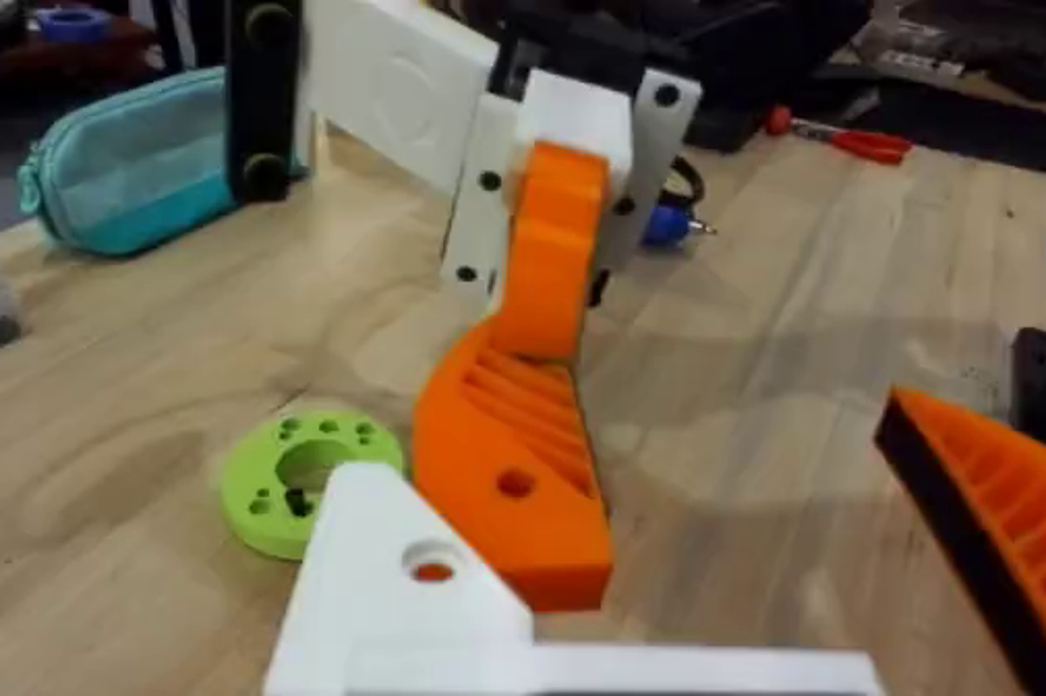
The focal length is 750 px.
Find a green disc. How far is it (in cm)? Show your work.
Pixel: (288, 454)
Edges: (234, 531), (367, 416)
Size in pixels = √((367 - 234)² + (531 - 416)²) = 176 px
True size ≈ 9.0 cm
Distance from the camera = focal length · true size / size in pixels = 750 · 9.0 / 176 = 38.4 cm
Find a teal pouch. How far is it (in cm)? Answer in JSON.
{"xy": [123, 172], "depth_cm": 55.0}
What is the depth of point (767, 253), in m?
0.633
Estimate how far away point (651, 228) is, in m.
0.605
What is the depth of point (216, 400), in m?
0.438
